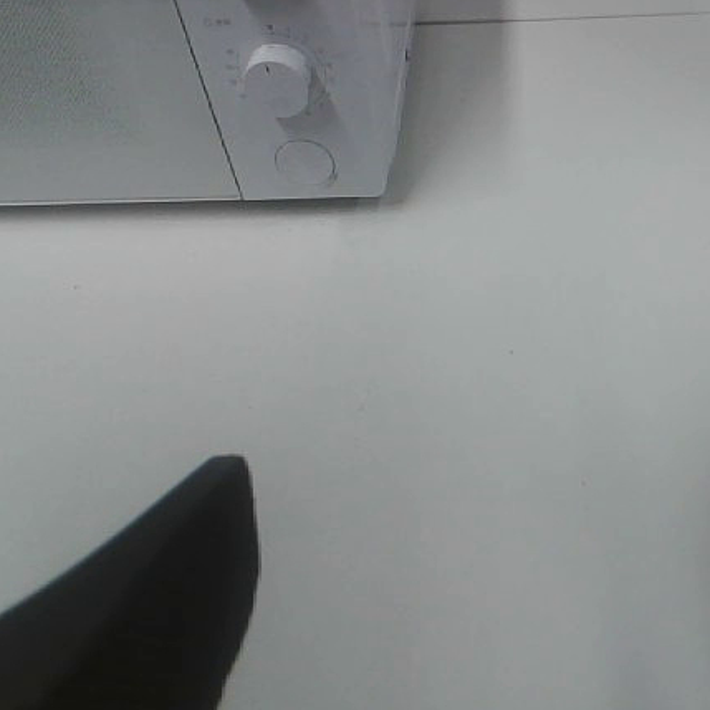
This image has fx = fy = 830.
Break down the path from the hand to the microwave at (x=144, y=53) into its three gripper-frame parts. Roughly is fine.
left 0.17 m, up 0.03 m, forward 0.36 m

